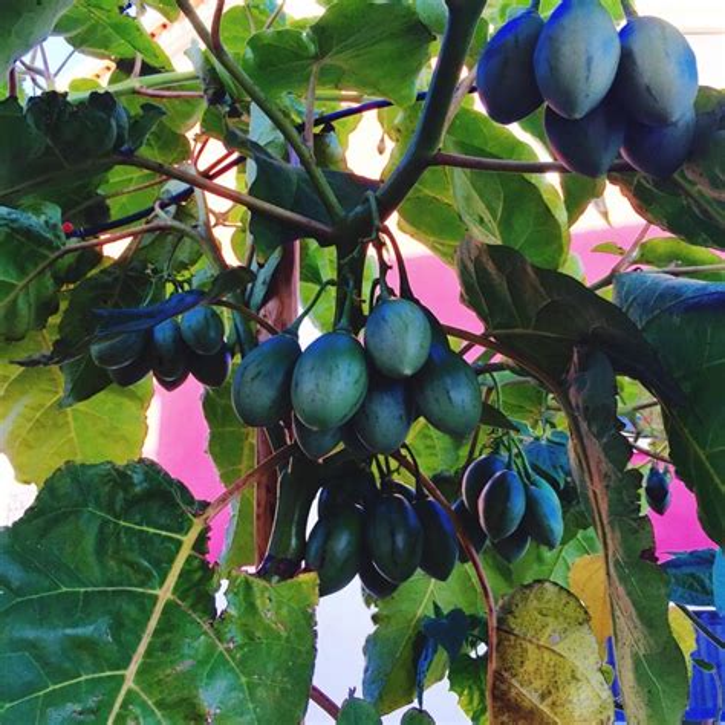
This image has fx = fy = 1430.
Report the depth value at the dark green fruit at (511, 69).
77.0cm
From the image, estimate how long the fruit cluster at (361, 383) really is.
13.7cm
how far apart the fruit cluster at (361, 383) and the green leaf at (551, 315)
15.1cm
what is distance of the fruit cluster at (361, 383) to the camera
80.0cm
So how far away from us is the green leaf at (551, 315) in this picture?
88.6cm
